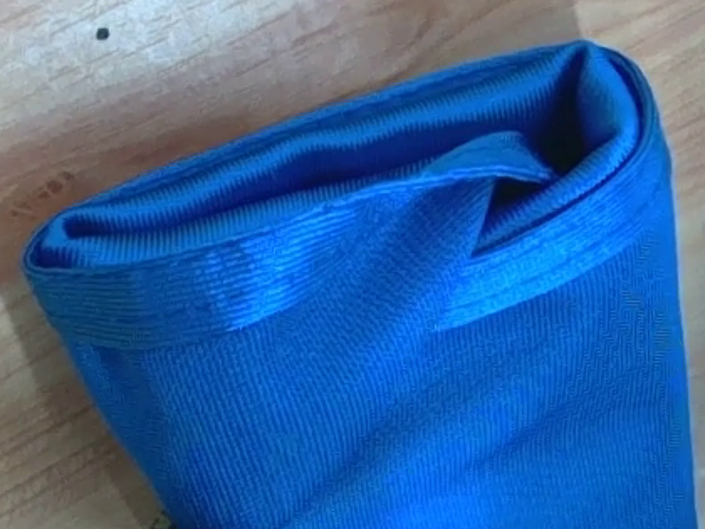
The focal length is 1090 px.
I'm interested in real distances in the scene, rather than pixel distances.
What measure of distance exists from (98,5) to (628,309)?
0.282 ft

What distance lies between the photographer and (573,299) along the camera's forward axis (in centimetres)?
15.6

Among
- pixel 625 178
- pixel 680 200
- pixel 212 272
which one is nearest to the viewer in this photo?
pixel 212 272

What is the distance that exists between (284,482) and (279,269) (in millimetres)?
29

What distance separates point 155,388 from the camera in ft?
0.419

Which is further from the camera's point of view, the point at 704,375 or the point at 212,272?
the point at 704,375

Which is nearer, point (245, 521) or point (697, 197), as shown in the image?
point (245, 521)

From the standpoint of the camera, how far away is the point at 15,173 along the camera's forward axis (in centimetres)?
12.5

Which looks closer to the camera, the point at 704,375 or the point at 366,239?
the point at 366,239

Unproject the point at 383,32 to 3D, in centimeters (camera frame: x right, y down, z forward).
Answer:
(0.3, -2.8, 14.1)

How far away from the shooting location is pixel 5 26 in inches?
4.72

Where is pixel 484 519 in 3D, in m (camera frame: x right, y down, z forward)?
(0.020, 0.039, 0.166)

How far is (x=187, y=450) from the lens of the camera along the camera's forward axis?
0.131 meters

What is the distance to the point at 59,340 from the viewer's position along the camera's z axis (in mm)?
133

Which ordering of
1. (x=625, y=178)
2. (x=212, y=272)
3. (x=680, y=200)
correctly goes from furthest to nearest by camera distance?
(x=680, y=200) → (x=625, y=178) → (x=212, y=272)

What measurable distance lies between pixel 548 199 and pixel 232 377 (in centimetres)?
4.7

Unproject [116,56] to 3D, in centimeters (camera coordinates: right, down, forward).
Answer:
(-2.7, -2.4, 12.6)

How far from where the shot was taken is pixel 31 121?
0.407ft

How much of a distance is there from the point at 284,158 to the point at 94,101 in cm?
2.3

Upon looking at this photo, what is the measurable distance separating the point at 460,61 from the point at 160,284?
0.166ft

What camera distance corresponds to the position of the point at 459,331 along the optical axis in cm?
14.8

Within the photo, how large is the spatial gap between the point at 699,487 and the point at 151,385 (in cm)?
11.1

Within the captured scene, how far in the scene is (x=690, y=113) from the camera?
0.168 m
